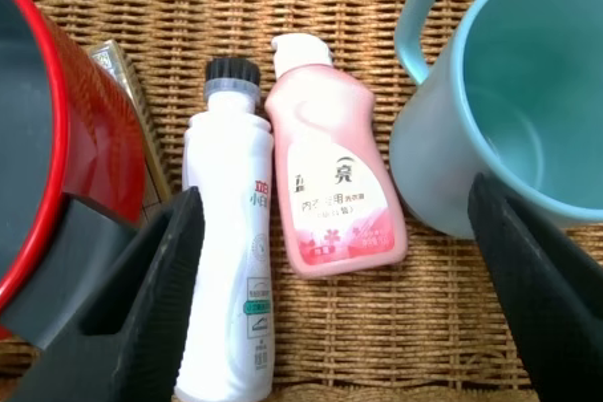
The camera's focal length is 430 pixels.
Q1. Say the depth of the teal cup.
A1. Roughly 178 millimetres.

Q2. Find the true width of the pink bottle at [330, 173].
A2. 47 millimetres, roughly.

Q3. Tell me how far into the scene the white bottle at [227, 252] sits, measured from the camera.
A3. The camera is 179 millimetres from the white bottle at [227, 252].

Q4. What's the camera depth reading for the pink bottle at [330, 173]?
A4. It's roughly 184 millimetres from the lens.

